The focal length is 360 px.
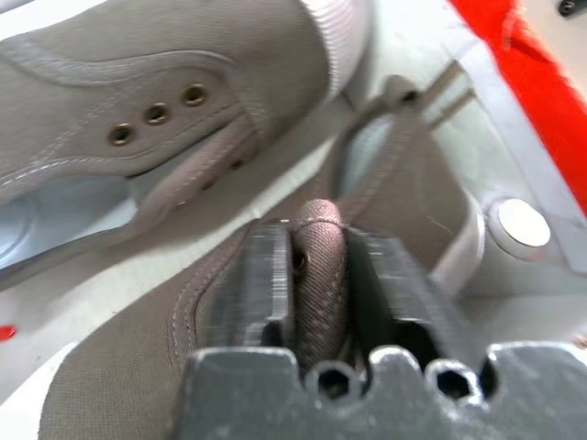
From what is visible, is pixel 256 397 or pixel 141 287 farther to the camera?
pixel 141 287

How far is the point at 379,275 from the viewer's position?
0.07 m

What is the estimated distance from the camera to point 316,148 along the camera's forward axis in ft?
0.53

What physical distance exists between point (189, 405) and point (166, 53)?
91 millimetres

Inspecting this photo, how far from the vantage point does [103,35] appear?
93 millimetres

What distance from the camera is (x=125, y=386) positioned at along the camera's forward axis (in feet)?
0.29

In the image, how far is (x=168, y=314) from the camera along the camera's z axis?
3.84 inches

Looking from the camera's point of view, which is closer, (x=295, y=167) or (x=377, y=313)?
(x=377, y=313)

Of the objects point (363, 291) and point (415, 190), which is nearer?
point (363, 291)

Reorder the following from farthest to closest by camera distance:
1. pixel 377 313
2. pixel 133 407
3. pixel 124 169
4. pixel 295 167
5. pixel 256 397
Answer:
1. pixel 295 167
2. pixel 124 169
3. pixel 133 407
4. pixel 377 313
5. pixel 256 397

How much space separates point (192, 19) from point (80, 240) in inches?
3.55

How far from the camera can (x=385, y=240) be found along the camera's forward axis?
3.20 inches

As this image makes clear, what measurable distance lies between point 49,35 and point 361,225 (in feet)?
0.31

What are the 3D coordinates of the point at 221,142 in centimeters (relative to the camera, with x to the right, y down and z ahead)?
(-2.3, -2.7, 12.6)

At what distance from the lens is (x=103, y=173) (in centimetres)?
11.3

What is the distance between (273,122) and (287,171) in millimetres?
29

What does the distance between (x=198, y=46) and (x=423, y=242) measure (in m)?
0.09

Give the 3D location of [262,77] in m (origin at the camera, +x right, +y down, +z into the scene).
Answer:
(-0.008, -0.046, 0.116)

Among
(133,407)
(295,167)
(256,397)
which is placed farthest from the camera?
(295,167)

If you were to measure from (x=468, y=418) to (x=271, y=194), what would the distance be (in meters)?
0.12

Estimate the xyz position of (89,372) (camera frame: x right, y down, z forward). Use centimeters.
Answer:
(-5.2, 4.0, 9.4)

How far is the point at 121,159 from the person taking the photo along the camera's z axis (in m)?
0.11

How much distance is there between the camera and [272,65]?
115 millimetres
